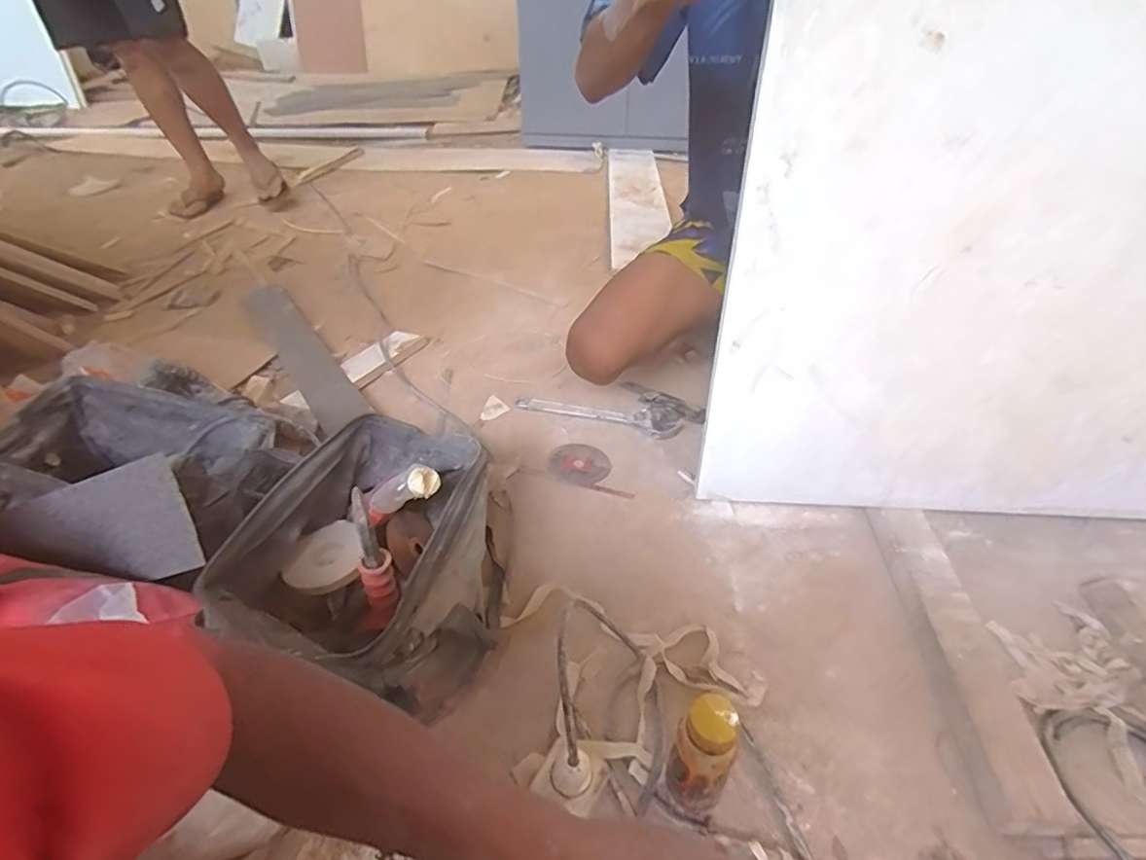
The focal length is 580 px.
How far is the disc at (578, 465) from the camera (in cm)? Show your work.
Endpoints: (546, 465), (611, 465)
Actual span ≈ 10.3 cm
Apparent span = 611 - 546 = 65 px
Depth = focal length × actual span / apparent span = 580 × 10.3 / 65 = 91.9 cm
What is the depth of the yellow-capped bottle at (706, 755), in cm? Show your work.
Endpoints: (722, 694), (684, 814)
Actual span ≈ 10.8 cm
Apparent span = √((722 - 684)² + (814 - 694)²) = 126 px
Depth = focal length × actual span / apparent span = 580 × 10.8 / 126 = 49.7 cm
